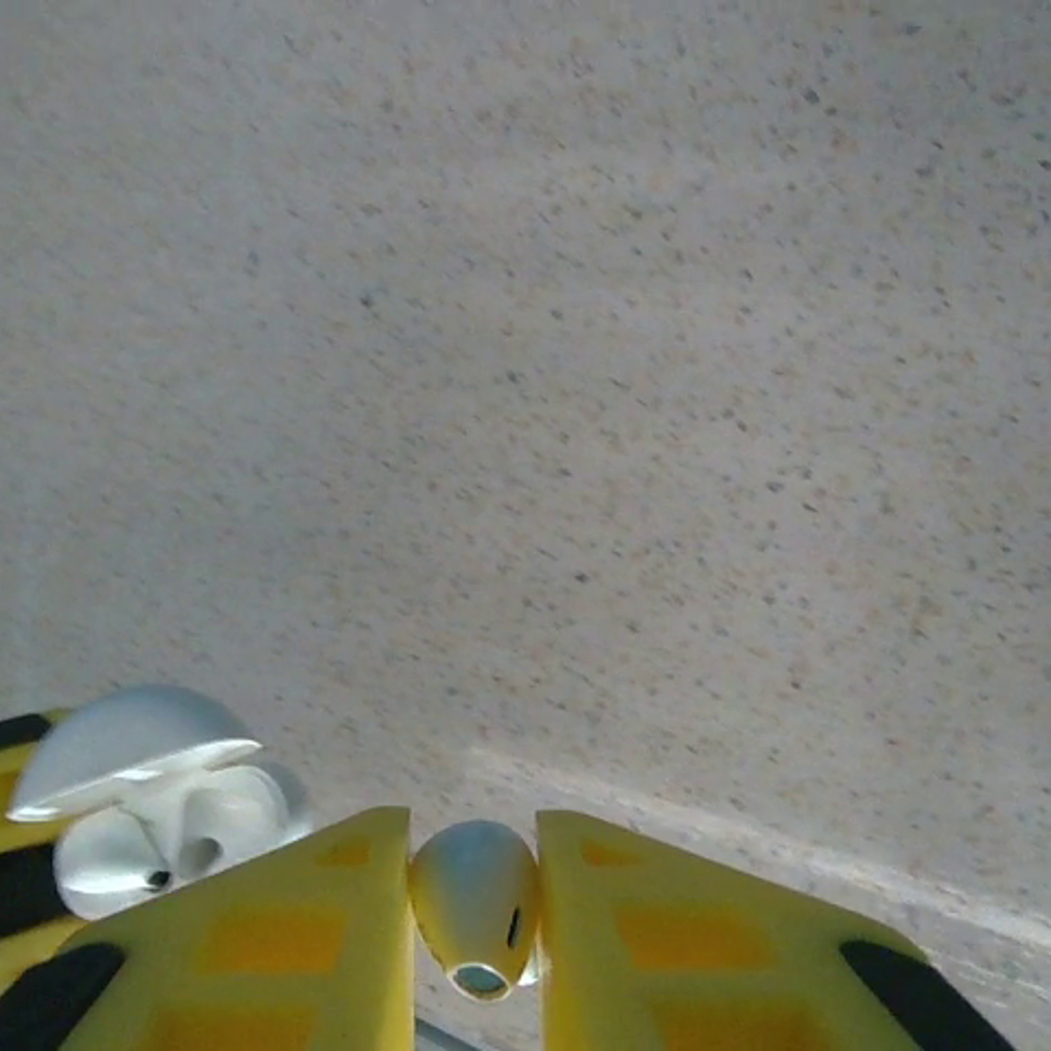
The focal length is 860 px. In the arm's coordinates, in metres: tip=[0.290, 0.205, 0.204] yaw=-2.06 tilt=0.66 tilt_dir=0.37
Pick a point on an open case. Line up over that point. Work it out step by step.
Open case: pixel (165, 822)
Going straight down, the gripper lands at: (475, 852)
Error right in the image ≈ -0.083 m
Error up in the image ≈ -0.021 m (as if seen from straight overhead; perspective puts the point's pixel above the landing spot)
Image right, in the arm's axes = (cos(yaw), sin(yaw)) = (cos(-2.06), sin(-2.06)) = (-0.470, -0.883)
Image up, in the arm's axes = (-sin(yaw), cos(yaw)) = (0.883, -0.470)
Move = error right × image right + error up × image up = -0.083 × (-0.470, -0.883) + (-0.021) × (0.883, -0.470) = (0.020, 0.083) m
Goal = tip + move = (0.290, 0.205) + (0.020, 0.083) = (0.310, 0.288) m
Distance to move = √(0.020² + 0.083²) = 0.085 m
Lined up before the move (within 0.02 m)? 0.085 ≥ 0.02, so no
